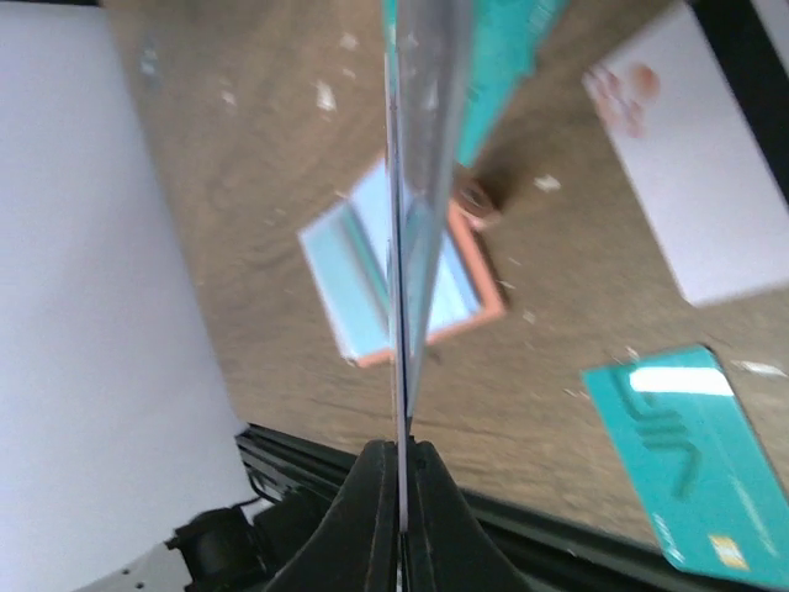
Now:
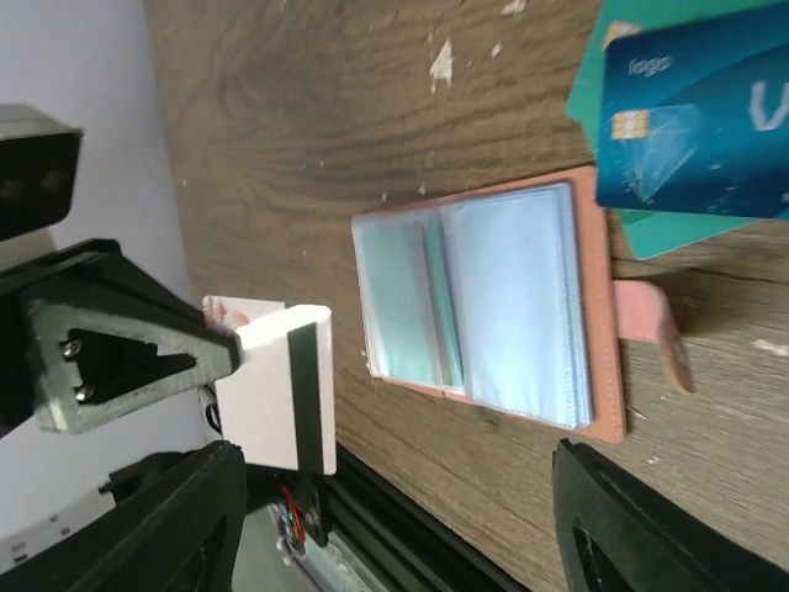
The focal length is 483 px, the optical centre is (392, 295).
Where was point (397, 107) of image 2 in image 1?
[311, 143]
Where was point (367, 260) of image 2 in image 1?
[319, 264]
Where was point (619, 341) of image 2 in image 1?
[477, 235]
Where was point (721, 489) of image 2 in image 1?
[571, 312]
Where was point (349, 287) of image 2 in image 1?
[321, 302]
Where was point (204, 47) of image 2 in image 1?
[192, 166]
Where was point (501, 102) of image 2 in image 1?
[362, 106]
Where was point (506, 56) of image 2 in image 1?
[355, 74]
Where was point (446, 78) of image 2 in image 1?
[330, 107]
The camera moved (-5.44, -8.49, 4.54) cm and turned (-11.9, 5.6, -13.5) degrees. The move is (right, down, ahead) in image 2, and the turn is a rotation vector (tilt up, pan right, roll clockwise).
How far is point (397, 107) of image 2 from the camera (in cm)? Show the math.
Match in image 1: (311, 143)
Lens distortion: small
Corrected for the turn = (311, 143) rotated by (11.9, -5.6, 13.5) degrees = (307, -3)
Shift in y = -3 - 107 = -110 px
Pixels from centre = -3 - 295 = -298 px
Depth = (focal length * move down - pixels from centre * move ahead) / shift = (483 * (-8.49) - (-298) * 4.54) / (-110) = (-4100.67 - (-1352.92)) / (-110) = -2747.75 / (-110) = 25.0 cm
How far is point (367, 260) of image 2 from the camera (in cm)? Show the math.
Match in image 1: (319, 264)
Lens distortion: small
Corrected for the turn = (319, 264) rotated by (11.9, -5.6, 13.5) degrees = (288, 136)
Shift in y = 136 - 260 = -124 px
Pixels from centre = 136 - 295 = -159 px
Depth = (focal length * move down - pixels from centre * move ahead) / shift = (483 * (-8.49) - (-159) * 4.54) / (-124) = (-4100.67 - (-721.86)) / (-124) = -3378.81 / (-124) = 27.2 cm
